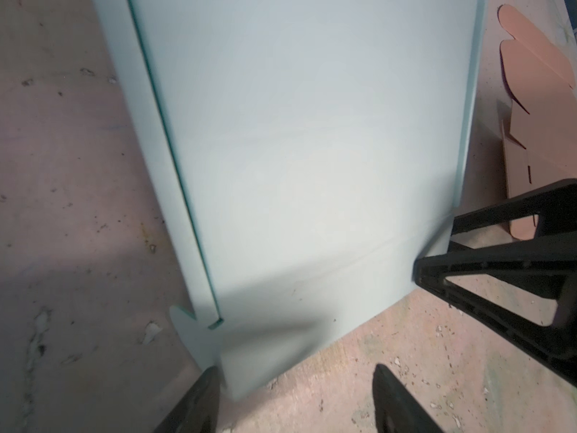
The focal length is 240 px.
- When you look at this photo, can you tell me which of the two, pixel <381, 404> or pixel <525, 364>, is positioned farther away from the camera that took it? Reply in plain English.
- Probably pixel <525, 364>.
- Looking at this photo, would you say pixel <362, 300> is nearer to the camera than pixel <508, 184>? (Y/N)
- Y.
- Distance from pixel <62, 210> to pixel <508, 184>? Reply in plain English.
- It comes to 33.4 cm.
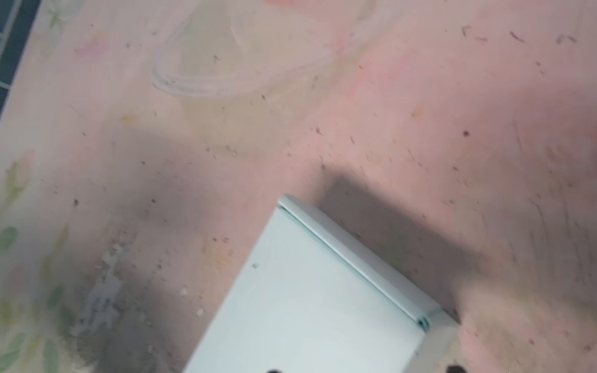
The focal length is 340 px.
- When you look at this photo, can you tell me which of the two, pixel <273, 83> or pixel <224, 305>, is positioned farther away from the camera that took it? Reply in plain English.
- Probably pixel <273, 83>.
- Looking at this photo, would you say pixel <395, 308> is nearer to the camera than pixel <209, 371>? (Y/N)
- Y.
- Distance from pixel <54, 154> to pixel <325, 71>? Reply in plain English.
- It comes to 35.4 cm.
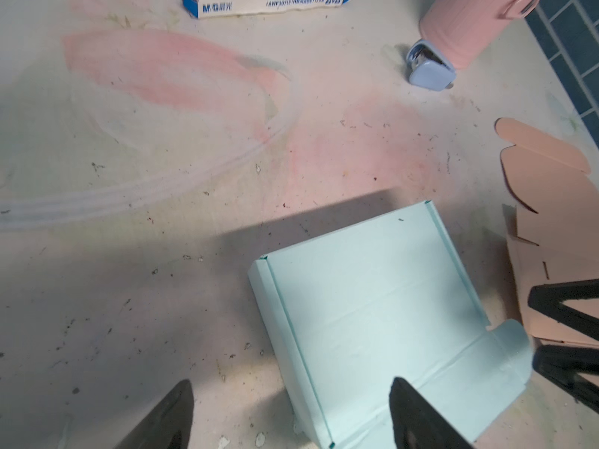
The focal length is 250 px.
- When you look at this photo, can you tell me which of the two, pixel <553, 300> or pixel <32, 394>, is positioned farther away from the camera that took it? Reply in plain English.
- Probably pixel <553, 300>.
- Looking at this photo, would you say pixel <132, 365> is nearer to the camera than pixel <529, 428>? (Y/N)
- Y.
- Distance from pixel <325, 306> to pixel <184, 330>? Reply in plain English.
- It comes to 9.2 cm.
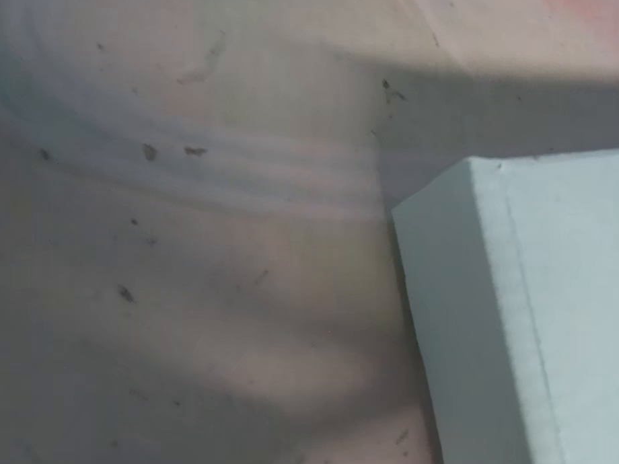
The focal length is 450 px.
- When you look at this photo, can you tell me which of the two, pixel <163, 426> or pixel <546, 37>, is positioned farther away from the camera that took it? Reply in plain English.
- Probably pixel <546, 37>.
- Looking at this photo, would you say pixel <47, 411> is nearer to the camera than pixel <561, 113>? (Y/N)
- Y.
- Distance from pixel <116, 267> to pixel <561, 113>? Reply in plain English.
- It comes to 14.1 cm.
